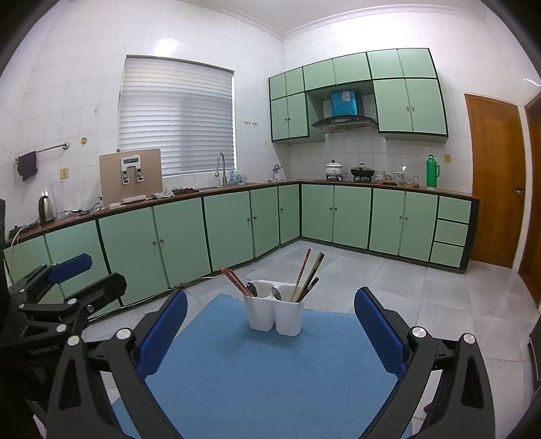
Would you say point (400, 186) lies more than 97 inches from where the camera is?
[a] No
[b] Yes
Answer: a
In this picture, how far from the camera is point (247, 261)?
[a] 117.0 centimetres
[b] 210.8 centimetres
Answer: b
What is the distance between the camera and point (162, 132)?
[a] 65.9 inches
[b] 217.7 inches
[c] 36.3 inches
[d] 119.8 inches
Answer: a
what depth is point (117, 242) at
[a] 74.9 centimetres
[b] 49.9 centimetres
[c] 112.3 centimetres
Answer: c
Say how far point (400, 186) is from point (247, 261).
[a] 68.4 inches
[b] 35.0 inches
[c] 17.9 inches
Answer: a
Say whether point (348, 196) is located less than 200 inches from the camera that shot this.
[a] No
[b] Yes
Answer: b
